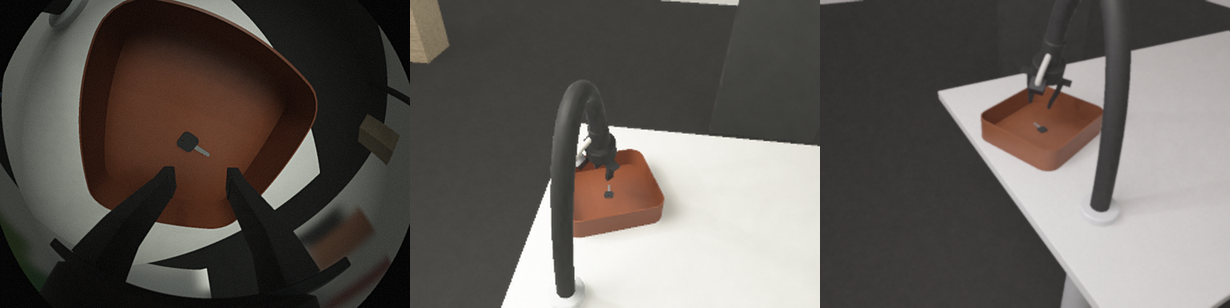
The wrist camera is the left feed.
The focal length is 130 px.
How far does the camera sit from the key located at column 190, row 143? Answer: ~200 mm
How far does the camera sit from the bin located at column 181, row 93? Answer: ~161 mm
How far does the camera sit from the point at column 131, row 145? Answer: ~190 mm
